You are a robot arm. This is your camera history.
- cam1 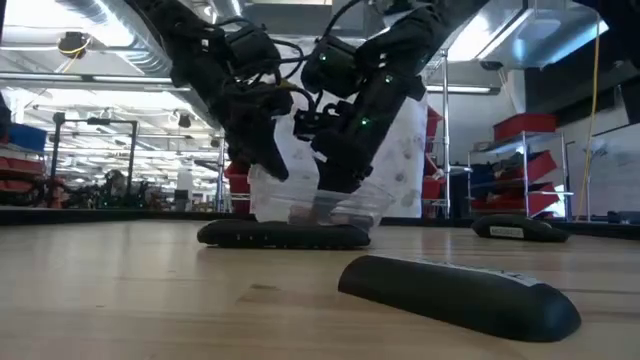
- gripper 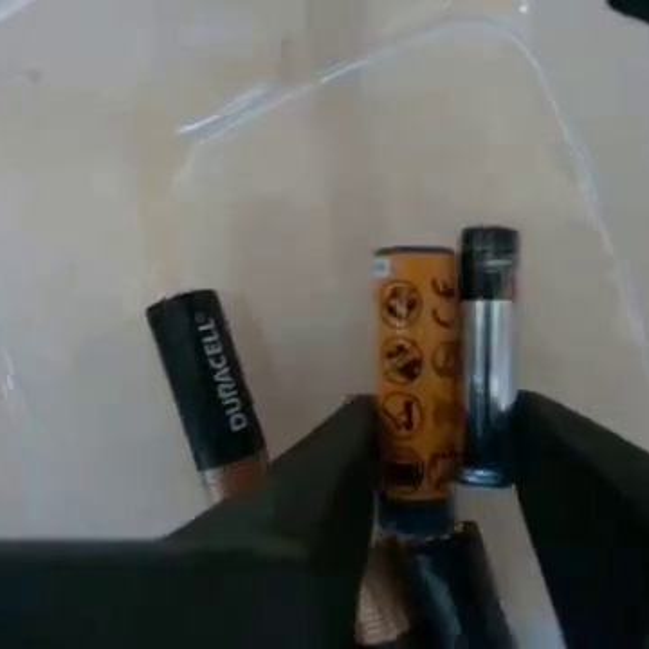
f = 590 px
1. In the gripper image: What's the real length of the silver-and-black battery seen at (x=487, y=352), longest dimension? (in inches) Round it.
2 inches
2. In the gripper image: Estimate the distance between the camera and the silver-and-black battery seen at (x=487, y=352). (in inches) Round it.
4 inches
